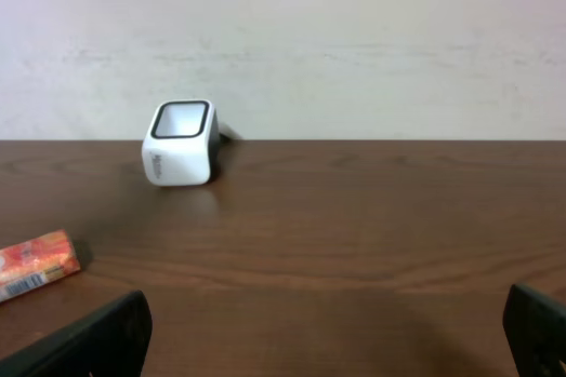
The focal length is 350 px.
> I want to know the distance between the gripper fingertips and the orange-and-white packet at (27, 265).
The distance from the fingertips to the orange-and-white packet at (27, 265) is 33.8 centimeters.
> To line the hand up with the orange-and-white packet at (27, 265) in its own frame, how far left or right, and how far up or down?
The sideways and vertical offset from the gripper's axis to the orange-and-white packet at (27, 265) is 26.2 centimeters to the left and 11.5 centimeters down.
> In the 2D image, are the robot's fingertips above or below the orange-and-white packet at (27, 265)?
In the 2D image, the robot's fingertips are below the orange-and-white packet at (27, 265).
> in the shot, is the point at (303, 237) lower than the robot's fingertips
No.
